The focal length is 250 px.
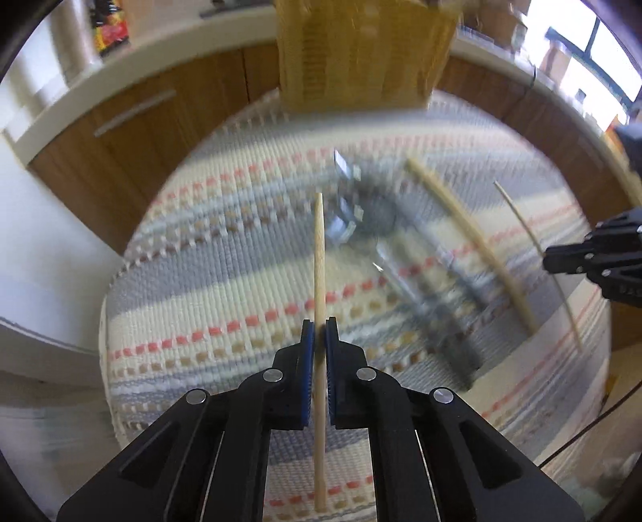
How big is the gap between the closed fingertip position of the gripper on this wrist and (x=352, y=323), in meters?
0.028

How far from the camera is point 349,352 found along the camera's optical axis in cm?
9.1

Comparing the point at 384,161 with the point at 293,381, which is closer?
the point at 293,381

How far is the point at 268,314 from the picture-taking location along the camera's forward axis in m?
0.150

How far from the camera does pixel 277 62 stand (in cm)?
26.1

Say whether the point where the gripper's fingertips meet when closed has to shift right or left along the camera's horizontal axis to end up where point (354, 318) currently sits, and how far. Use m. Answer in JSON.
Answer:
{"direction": "right", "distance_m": 0.021}

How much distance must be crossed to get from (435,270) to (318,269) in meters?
0.087

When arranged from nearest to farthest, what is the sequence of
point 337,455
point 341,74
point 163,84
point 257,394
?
point 257,394
point 337,455
point 341,74
point 163,84

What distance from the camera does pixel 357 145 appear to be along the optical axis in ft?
0.690

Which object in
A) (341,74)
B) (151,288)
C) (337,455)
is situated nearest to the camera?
(337,455)

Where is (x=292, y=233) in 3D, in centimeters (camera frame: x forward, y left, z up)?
(17.2, 2.0, 2.3)

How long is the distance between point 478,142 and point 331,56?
0.667 feet

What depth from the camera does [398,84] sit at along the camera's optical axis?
206 millimetres

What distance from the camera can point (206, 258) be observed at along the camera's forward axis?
162 mm

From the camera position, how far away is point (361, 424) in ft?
0.212

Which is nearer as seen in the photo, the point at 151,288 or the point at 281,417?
the point at 281,417

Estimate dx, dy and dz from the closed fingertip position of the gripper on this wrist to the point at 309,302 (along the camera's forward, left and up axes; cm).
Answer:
(2.3, 0.7, 1.2)

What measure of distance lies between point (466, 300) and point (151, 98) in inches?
17.05

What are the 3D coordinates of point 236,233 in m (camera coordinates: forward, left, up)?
(0.170, 0.061, 0.024)

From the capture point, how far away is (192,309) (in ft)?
0.485

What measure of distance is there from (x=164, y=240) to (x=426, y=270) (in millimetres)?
200

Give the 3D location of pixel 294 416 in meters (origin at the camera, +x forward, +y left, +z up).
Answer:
(0.062, 0.008, -0.043)

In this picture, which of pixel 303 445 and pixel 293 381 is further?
pixel 303 445

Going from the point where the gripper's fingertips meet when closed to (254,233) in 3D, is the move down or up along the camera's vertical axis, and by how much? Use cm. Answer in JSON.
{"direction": "up", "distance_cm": 5.8}

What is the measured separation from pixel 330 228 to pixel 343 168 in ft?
0.204

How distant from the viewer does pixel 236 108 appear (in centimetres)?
31.1

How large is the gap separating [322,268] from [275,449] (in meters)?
0.117
